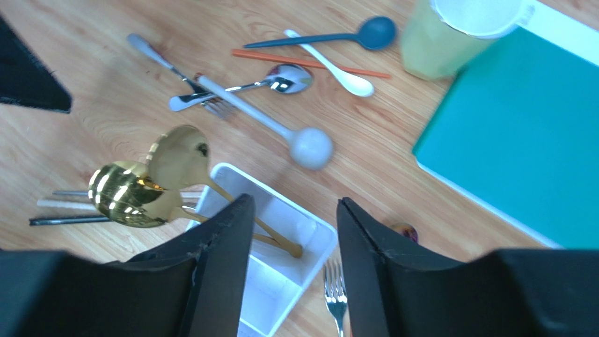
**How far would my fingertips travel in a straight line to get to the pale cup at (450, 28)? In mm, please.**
Approx. 203 mm

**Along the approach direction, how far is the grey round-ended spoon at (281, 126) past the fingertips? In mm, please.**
Approx. 170 mm

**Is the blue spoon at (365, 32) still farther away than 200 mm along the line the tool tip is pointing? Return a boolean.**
True

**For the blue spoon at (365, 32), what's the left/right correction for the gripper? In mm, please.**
81 mm right

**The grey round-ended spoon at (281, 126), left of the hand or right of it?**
Left

